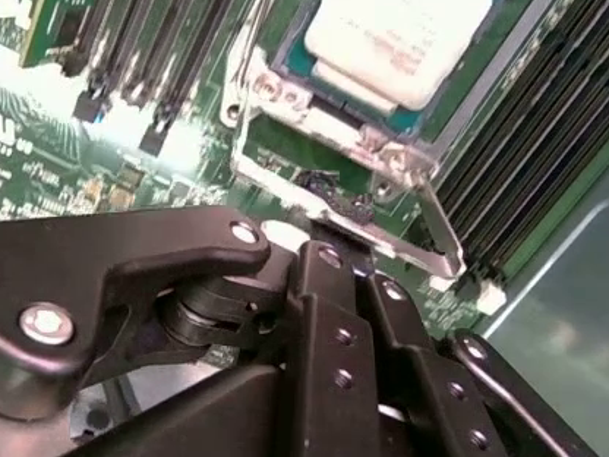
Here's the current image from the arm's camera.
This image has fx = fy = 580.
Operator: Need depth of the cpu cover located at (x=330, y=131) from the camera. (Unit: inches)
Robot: 7.2 inches.
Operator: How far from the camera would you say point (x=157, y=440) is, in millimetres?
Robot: 65 millimetres.
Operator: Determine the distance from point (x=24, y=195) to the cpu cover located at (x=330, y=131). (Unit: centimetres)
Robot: 10.5 centimetres.
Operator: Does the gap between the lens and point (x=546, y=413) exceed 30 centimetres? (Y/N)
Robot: N.
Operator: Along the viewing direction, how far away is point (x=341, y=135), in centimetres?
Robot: 18.5 centimetres.
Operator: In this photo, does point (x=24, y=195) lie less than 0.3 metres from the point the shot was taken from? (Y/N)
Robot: Y.
